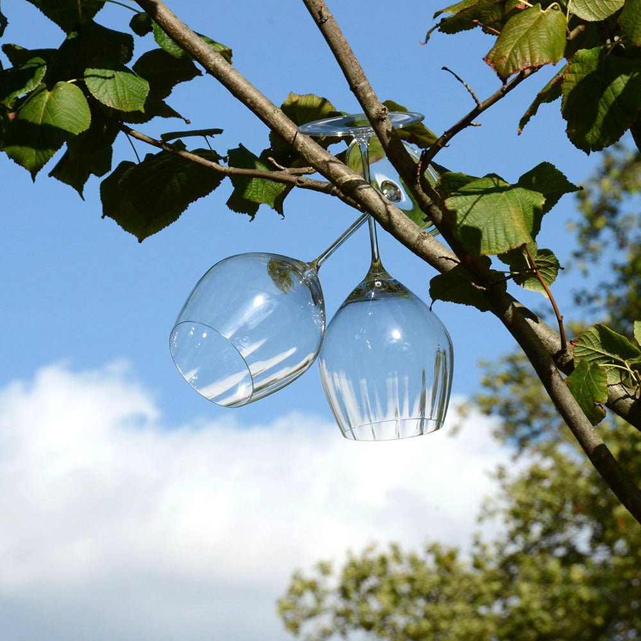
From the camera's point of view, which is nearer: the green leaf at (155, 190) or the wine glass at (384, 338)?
wine glass

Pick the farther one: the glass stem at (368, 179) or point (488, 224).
glass stem at (368, 179)

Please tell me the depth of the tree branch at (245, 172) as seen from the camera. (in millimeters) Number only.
831

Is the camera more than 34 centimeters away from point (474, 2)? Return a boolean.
True

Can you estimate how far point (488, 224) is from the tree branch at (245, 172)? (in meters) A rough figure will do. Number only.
0.20

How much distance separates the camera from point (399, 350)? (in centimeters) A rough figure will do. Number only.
78

